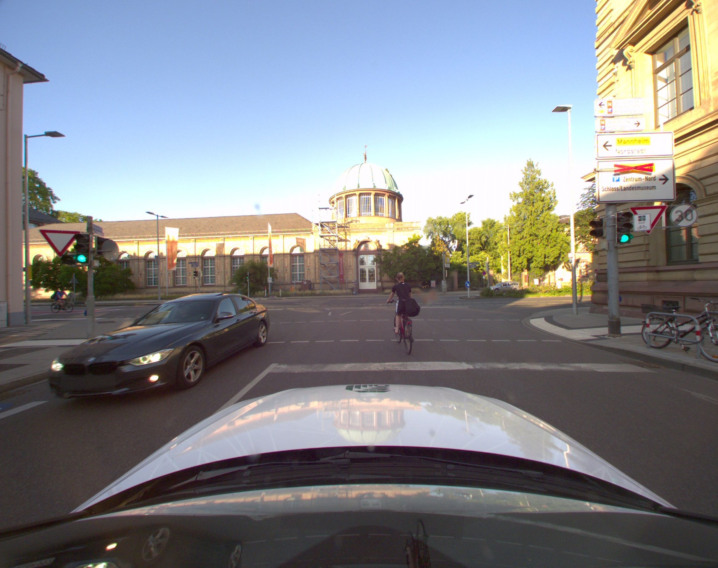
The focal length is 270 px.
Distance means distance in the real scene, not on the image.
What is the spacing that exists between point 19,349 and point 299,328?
7211 millimetres

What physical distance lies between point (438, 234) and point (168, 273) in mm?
64596

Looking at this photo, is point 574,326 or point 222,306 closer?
point 222,306

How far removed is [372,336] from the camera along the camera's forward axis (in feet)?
25.7

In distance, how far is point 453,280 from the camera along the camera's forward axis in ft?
136

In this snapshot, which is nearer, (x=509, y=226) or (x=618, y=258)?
(x=618, y=258)

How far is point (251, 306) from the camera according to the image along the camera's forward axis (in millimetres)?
6719

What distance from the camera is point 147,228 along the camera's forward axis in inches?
1893

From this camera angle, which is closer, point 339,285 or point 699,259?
point 699,259

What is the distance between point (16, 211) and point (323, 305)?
15.6 metres

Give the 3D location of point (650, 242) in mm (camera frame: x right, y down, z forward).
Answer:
(9983, -1378, 9359)

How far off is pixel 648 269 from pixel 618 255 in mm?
1196

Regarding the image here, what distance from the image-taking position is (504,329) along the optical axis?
9048mm

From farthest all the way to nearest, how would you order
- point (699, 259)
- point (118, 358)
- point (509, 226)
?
point (509, 226)
point (699, 259)
point (118, 358)

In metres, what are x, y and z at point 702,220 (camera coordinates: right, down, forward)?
(9.71, -1.75, 7.70)

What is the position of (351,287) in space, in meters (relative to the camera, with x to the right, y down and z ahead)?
(-1.93, 0.79, 40.95)

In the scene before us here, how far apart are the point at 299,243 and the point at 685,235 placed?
39.6m

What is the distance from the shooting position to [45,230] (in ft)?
23.7

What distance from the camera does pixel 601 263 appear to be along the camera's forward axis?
36.1ft

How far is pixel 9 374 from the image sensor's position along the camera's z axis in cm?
508

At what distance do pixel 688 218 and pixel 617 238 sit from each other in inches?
143

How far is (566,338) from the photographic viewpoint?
7554 millimetres

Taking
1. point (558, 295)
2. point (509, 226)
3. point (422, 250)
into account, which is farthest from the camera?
point (509, 226)
